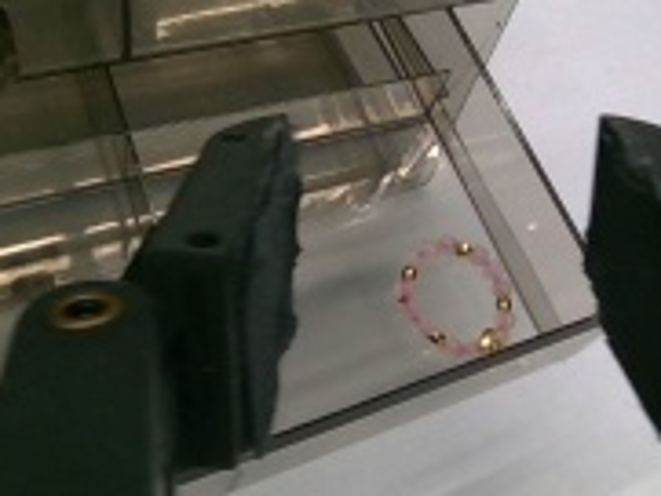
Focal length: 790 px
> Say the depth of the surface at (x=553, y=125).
9.5 inches.
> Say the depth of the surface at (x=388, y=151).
7.7 inches.
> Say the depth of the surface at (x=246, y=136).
3.9 inches.
